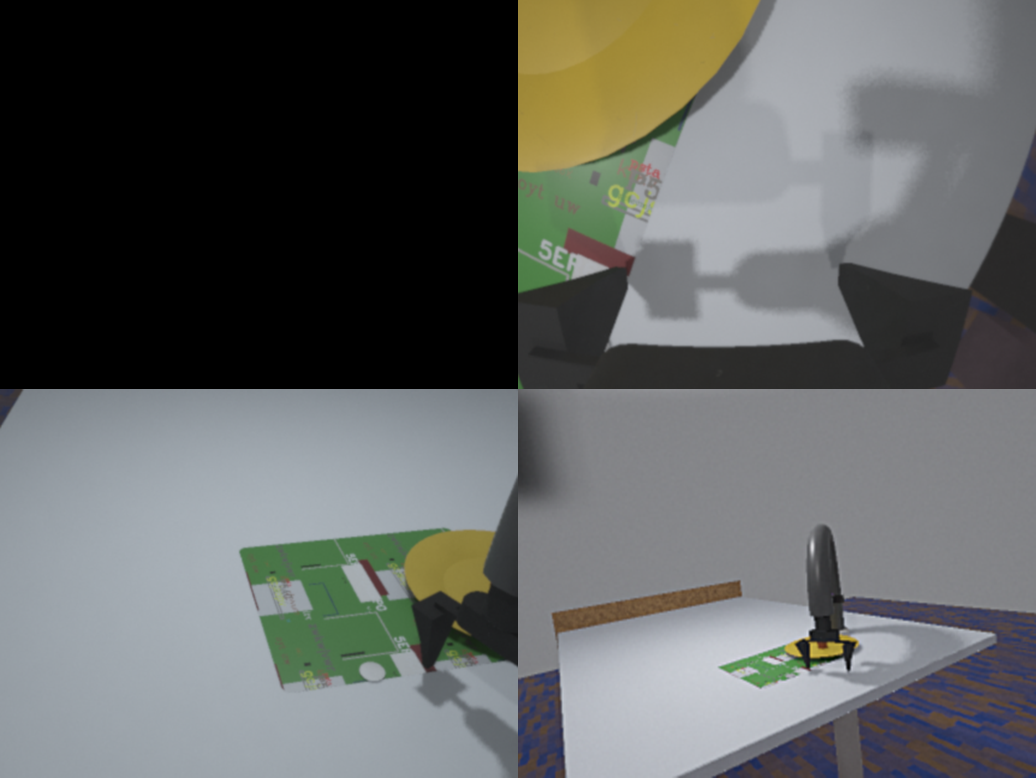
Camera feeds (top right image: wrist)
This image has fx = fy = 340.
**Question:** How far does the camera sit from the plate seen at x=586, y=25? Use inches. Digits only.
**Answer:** 5.3

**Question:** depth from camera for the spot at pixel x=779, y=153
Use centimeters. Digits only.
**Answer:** 16.5

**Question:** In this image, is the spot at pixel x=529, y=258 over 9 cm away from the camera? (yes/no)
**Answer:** yes

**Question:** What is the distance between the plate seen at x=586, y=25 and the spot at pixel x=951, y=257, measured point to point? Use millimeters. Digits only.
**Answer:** 241

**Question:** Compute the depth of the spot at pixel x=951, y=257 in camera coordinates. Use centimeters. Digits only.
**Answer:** 19.3

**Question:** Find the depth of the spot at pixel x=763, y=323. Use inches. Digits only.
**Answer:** 7.1

